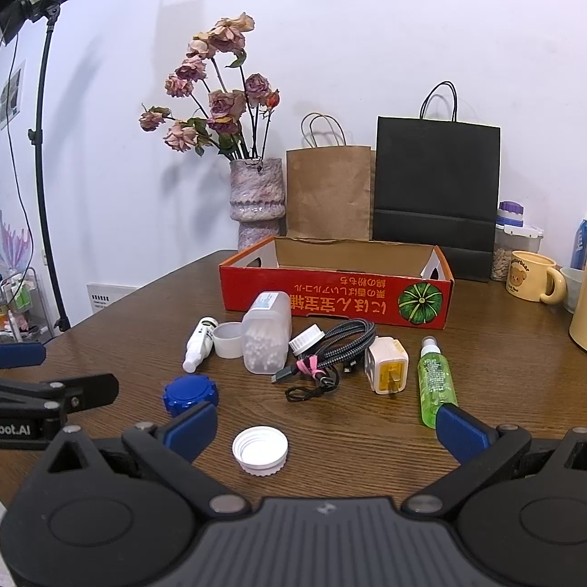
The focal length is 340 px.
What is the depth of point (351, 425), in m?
0.279
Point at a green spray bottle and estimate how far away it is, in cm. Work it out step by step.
Pixel: (433, 370)
Endpoints: (418, 383), (452, 380)
Apparent span = √((452 - 418)² + (383 - 380)²) = 34 px
Actual span ≈ 3.1 cm
Distance from the camera = focal length × actual span / apparent span = 340 × 3.1 / 34 = 31.0 cm
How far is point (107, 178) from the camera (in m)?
0.930
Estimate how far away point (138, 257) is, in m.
1.032
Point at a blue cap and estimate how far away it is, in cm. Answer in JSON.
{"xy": [187, 390], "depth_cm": 29.2}
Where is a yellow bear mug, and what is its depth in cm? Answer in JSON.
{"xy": [533, 274], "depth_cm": 53.2}
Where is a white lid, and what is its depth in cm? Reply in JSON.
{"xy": [260, 449], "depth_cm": 23.6}
